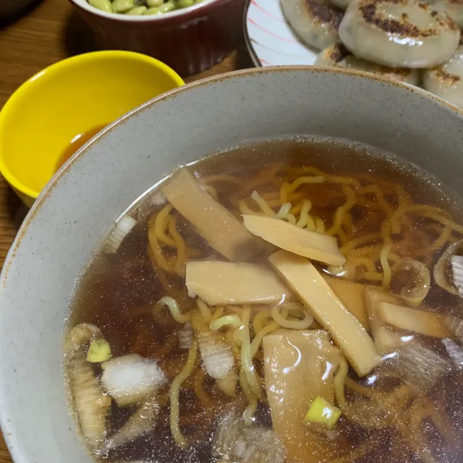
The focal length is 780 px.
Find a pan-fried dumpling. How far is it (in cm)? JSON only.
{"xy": [398, 31], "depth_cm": 34.4}
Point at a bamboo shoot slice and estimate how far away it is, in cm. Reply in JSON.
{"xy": [329, 310], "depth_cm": 28.1}
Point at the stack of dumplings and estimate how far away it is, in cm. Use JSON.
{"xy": [423, 16], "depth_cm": 35.3}
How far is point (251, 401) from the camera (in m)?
0.274
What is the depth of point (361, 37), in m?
0.348
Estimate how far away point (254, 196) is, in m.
0.314
